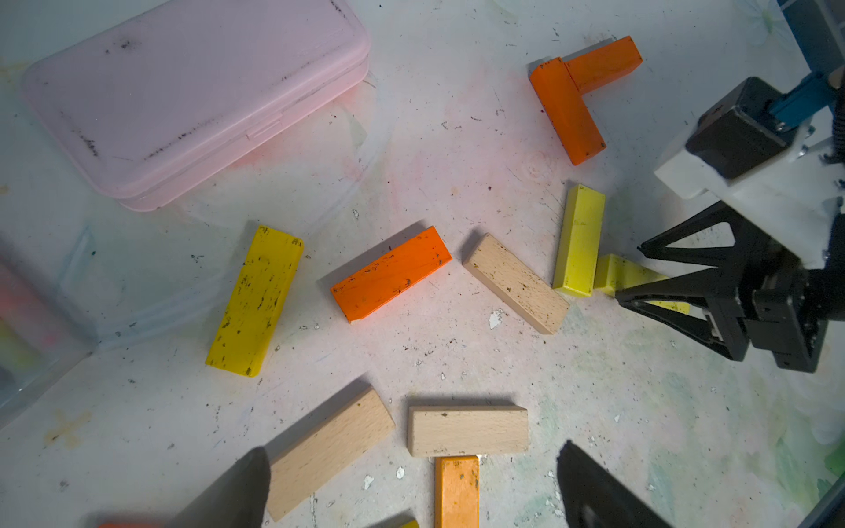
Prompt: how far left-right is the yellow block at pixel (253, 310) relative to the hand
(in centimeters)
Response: left: 10.2 cm

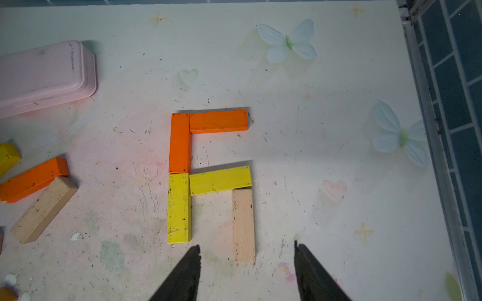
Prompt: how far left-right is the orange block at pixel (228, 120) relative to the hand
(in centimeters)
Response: left: 2.5 cm

